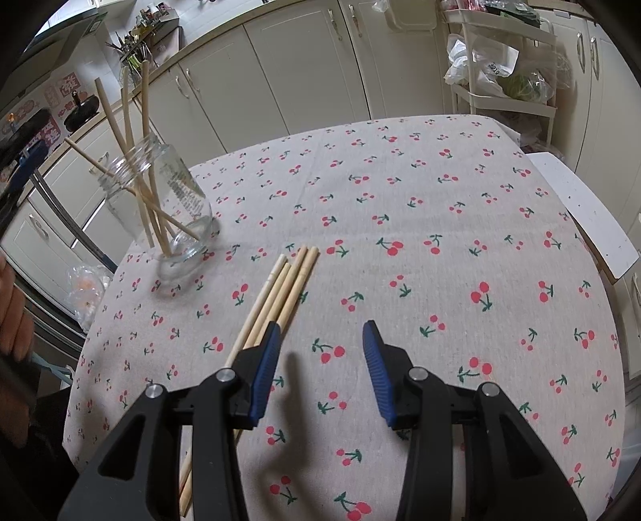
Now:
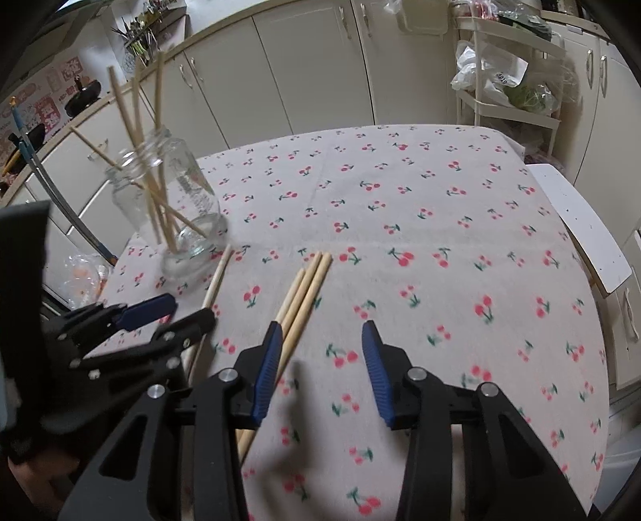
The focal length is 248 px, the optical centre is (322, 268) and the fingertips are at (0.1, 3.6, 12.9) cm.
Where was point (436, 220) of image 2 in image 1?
[426, 207]
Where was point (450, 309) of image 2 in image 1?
[444, 298]
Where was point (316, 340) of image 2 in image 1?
[302, 335]
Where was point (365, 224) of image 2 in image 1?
[353, 216]
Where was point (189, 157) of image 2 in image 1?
[179, 162]
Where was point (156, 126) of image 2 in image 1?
[144, 132]
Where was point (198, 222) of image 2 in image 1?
[191, 226]
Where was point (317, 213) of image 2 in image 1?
[306, 209]
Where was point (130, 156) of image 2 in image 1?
[122, 164]
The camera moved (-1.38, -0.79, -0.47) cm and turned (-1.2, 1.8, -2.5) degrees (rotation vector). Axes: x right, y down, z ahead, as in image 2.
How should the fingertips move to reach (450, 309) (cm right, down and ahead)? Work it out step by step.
In image 1: (444, 298)
Lens distortion: too large to triangulate
Estimated depth ~ 13.3 cm
Right of the camera ~ 7.7 cm
Down from the camera ~ 2.5 cm
Offset = (right, down, depth) - fingertips = (7.7, 2.5, 13.3) - (0.1, 3.6, 12.9) = (7.6, -1.1, 0.4) cm
Between the fingers? no
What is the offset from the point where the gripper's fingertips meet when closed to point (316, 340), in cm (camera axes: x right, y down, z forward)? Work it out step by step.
In image 1: (302, 335)
Lens distortion: small
Without the rotation = (302, 335) rotated by (1.2, -1.8, 2.5) degrees = (291, 329)
Disparity in x = 291 - 316 = -25 px
Pixels from centre = 291 - 322 = -31 px
Depth = (focal length * move right - pixels from centre * move ahead) / disparity = (248 * (-1.38) - (-31) * (-0.47)) / (-25) = (-342.24 - 14.57) / (-25) = -356.81 / (-25) = 14.3 cm
Right of the camera ~ -0.3 cm
Down from the camera ~ 4.3 cm
Offset = (right, down, depth) - fingertips = (-0.3, 4.3, 14.3) - (0.1, 3.6, 12.9) = (-0.4, 0.7, 1.4) cm
Between the fingers? maybe
